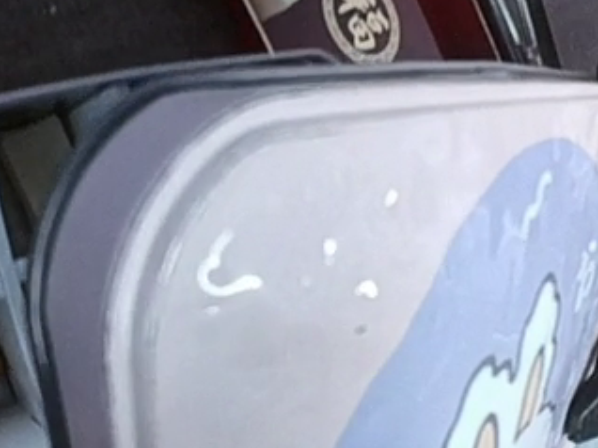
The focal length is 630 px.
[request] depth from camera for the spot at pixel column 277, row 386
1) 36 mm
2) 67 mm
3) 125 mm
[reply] 2)
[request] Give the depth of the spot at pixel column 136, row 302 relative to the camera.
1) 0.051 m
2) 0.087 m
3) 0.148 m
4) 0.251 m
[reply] 1)
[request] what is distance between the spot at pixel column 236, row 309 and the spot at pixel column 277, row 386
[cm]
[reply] 1.2 cm
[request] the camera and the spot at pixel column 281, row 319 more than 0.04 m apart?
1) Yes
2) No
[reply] 1)
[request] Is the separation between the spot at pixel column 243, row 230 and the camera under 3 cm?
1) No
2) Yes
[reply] 1)
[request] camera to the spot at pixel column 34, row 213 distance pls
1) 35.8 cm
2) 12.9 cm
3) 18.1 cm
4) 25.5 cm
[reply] 3)
